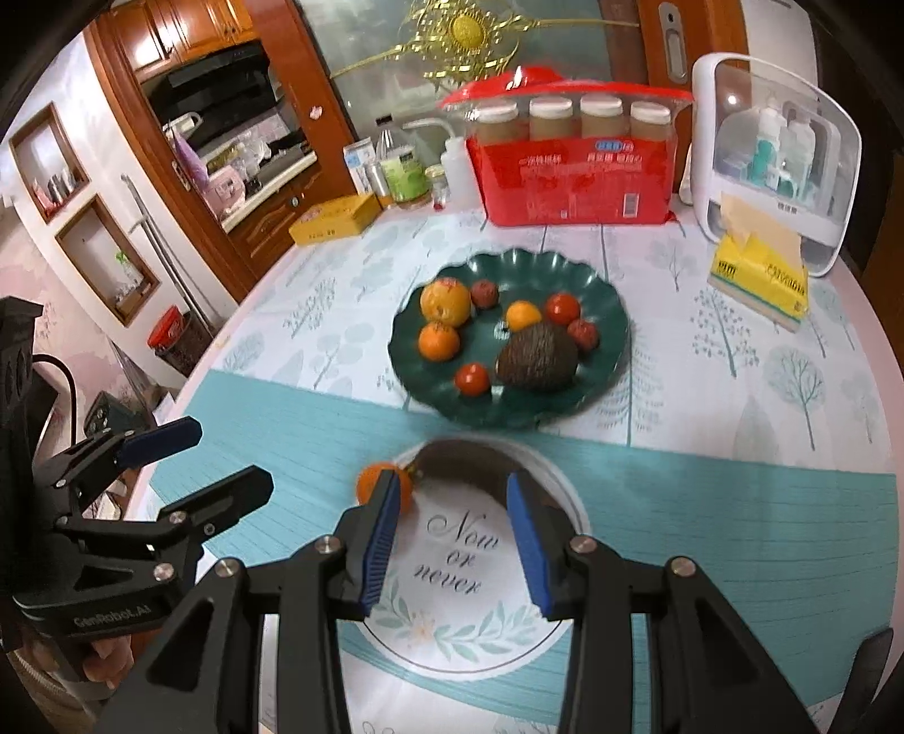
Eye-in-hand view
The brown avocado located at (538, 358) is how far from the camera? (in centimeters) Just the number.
26.2
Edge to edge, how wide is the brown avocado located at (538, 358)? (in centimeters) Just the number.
6.2
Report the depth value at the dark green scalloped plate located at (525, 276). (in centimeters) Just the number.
38.6
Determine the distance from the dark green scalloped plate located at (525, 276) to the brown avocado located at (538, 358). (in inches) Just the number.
6.5
